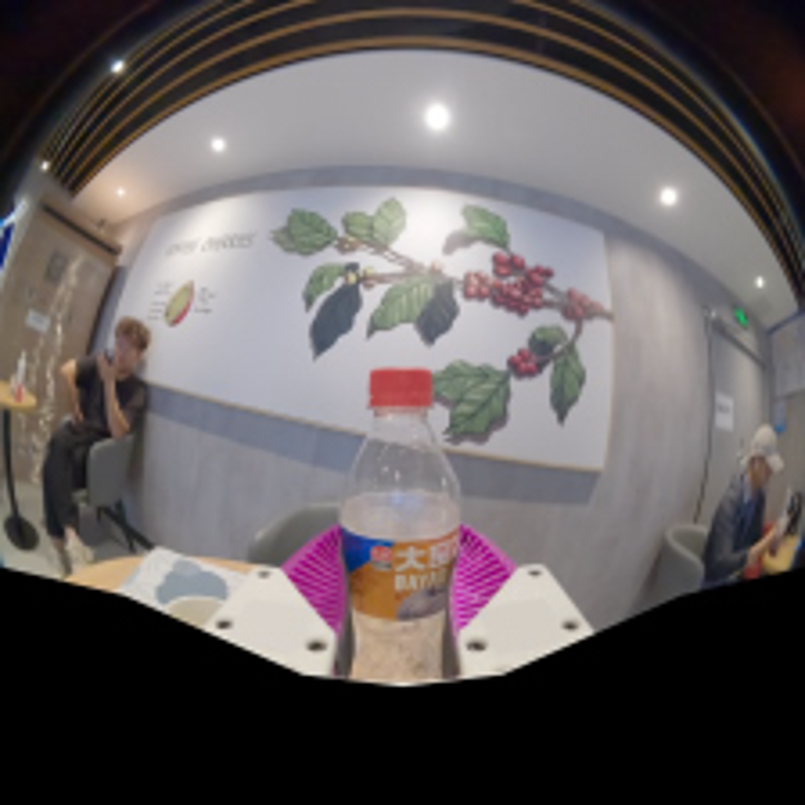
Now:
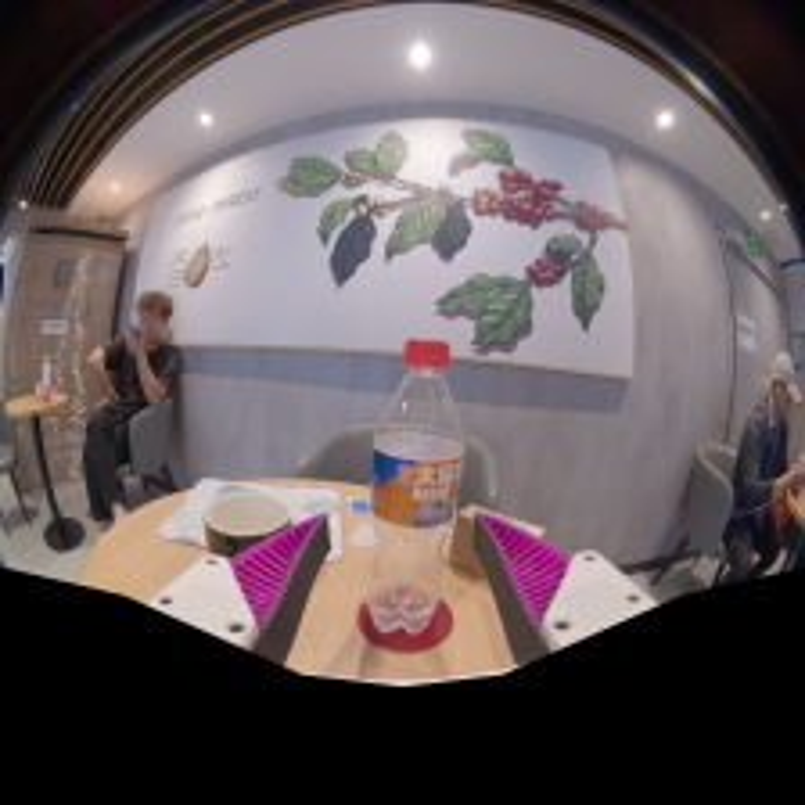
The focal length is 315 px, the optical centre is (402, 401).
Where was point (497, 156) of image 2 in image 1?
[493, 237]
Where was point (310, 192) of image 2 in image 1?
[303, 250]
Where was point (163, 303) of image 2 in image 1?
[141, 334]
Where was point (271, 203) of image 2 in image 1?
[262, 253]
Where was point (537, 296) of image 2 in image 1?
[515, 387]
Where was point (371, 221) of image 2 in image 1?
[358, 291]
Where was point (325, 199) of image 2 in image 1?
[316, 260]
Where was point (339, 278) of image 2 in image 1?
[318, 347]
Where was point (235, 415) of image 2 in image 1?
[194, 468]
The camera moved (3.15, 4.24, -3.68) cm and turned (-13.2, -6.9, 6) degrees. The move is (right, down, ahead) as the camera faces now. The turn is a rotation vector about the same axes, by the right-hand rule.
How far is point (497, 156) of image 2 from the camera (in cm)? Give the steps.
In image 1: (493, 237)
Lens distortion: too large to triangulate
Depth by eye ≈ 103.2 cm
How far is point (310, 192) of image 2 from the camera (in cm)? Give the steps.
In image 1: (303, 250)
Lens distortion: too large to triangulate
Depth by eye ≈ 122.2 cm
